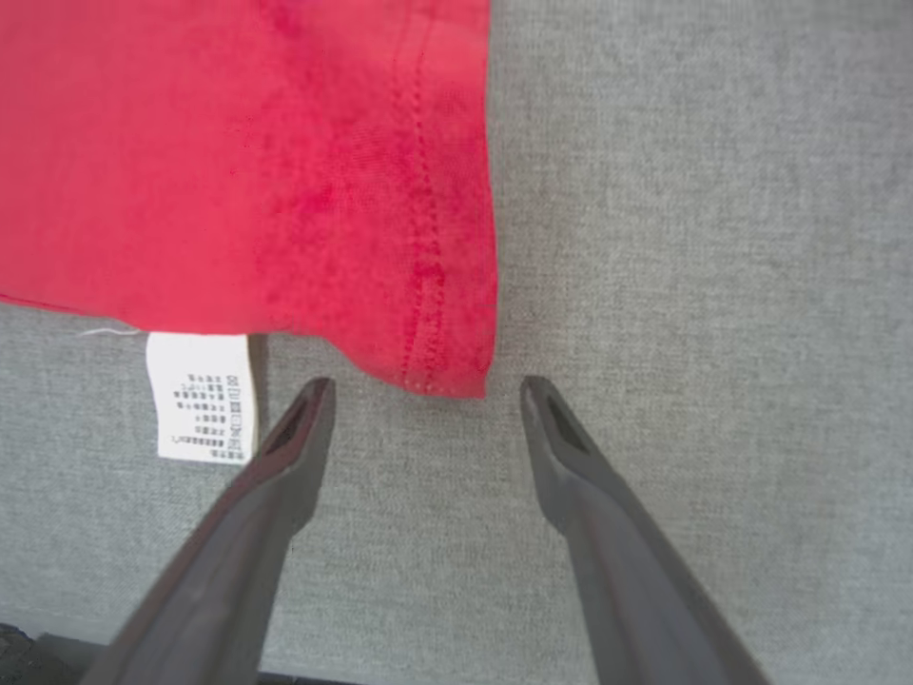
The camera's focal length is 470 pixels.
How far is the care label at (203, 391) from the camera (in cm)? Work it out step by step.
Physical size ~ 3.1 cm
Edge pixels: (202, 462), (204, 336)
Size in the image = sqrt((204 - 202)**2 + (462 - 336)**2) = 126 px
Depth = focal length * physical size / size in the image = 470 * 3.1 / 126 = 11.6 cm
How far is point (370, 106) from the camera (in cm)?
9.3
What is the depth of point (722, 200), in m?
0.104
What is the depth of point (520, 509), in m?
0.111
